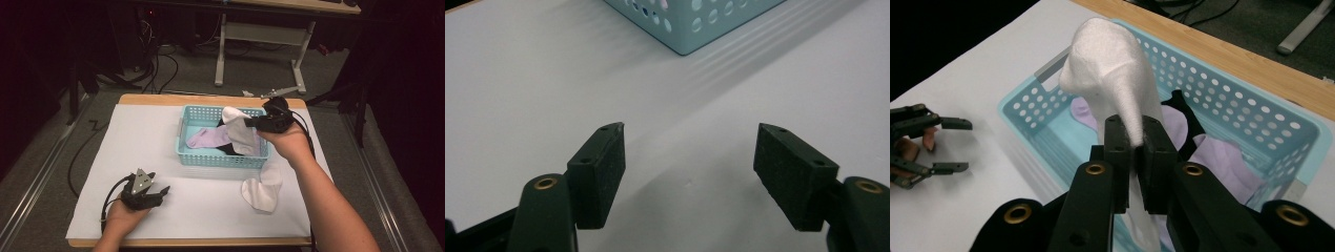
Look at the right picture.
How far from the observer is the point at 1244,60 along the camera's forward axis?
38.4cm

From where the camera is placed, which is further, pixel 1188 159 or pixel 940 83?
pixel 940 83

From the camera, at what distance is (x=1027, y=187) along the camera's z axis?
0.310 meters

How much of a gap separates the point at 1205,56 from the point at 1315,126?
0.228m

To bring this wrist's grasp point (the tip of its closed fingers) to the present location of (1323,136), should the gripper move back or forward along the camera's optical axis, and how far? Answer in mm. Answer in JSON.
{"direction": "forward", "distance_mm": 90}

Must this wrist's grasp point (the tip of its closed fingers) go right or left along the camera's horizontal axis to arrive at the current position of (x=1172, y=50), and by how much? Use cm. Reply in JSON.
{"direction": "right", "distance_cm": 6.6}

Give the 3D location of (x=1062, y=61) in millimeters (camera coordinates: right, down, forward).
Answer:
(-66, -86, 305)

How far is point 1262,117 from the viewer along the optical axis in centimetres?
24.7

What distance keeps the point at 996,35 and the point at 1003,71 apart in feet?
0.382

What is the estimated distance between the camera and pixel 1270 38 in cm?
133.4

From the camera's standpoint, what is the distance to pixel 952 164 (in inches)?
11.80

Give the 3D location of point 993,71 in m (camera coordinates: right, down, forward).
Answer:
(-0.226, -0.102, 0.432)

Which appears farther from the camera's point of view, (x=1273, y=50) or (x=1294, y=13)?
(x=1294, y=13)

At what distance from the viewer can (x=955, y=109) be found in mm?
399

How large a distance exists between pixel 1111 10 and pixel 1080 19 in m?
0.076

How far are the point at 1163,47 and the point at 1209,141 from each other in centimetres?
12.9

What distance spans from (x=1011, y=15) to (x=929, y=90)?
25.3cm

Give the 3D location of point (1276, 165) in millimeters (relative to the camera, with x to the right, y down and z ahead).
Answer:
(187, 45, 257)

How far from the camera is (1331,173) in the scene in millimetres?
262

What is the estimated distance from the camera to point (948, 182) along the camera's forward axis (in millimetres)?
331

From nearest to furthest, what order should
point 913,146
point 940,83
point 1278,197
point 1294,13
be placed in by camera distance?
point 1278,197
point 913,146
point 940,83
point 1294,13

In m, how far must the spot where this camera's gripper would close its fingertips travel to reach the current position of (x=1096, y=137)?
0.215

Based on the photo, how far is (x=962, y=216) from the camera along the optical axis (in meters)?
0.303

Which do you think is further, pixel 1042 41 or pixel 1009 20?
pixel 1009 20

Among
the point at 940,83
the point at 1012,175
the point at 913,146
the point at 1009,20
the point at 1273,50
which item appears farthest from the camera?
the point at 1273,50

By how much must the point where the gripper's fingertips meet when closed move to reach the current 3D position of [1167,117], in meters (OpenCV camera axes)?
(0.059, -0.017, 0.169)

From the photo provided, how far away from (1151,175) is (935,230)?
0.354 metres
